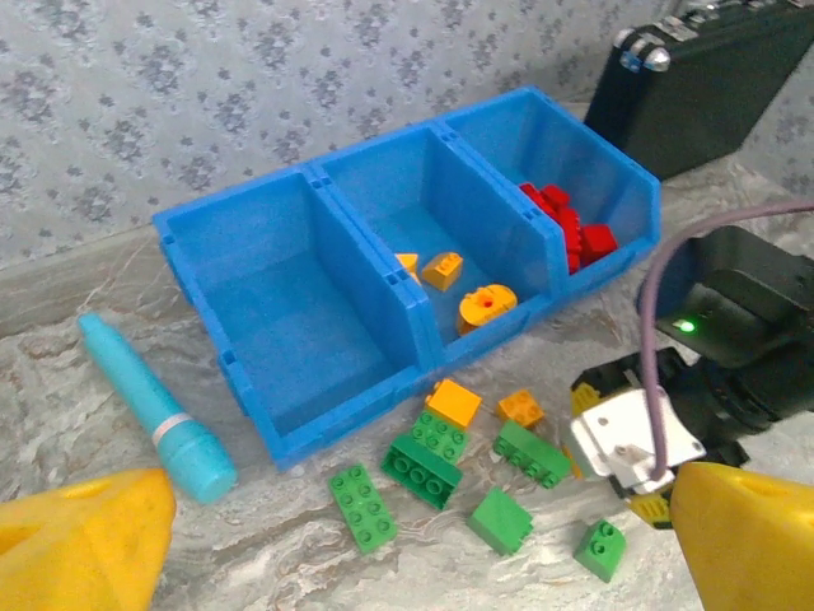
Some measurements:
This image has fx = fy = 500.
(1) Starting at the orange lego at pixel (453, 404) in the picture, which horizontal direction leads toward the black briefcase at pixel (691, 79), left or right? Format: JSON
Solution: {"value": "right"}
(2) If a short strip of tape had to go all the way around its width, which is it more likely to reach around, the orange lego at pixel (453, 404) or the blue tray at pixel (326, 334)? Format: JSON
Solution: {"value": "the orange lego"}
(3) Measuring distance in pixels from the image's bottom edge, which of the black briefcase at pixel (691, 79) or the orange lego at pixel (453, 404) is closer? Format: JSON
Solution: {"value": "the orange lego"}
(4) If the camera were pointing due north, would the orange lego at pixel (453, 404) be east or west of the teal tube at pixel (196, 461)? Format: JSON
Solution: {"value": "east"}
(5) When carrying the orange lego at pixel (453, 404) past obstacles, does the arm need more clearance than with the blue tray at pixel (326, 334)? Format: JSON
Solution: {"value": "no"}
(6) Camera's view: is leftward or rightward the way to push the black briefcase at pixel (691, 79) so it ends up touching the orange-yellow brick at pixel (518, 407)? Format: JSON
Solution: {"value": "leftward"}
